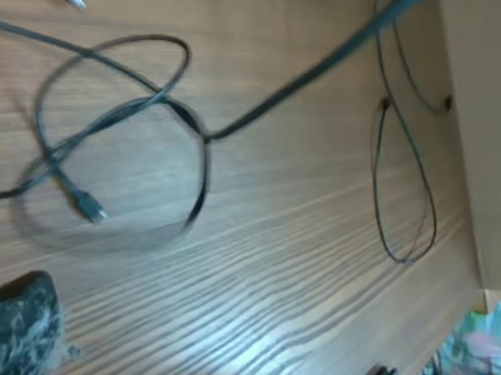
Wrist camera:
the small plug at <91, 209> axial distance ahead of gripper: 0.19 meters
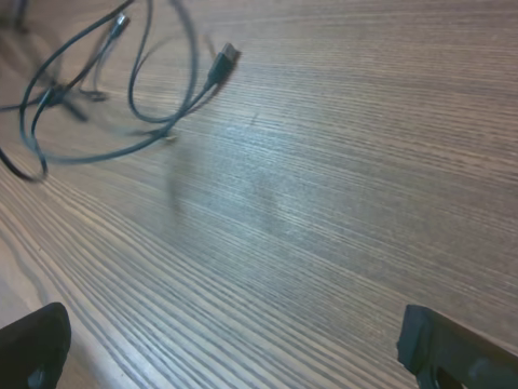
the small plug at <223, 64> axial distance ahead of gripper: 0.29 meters
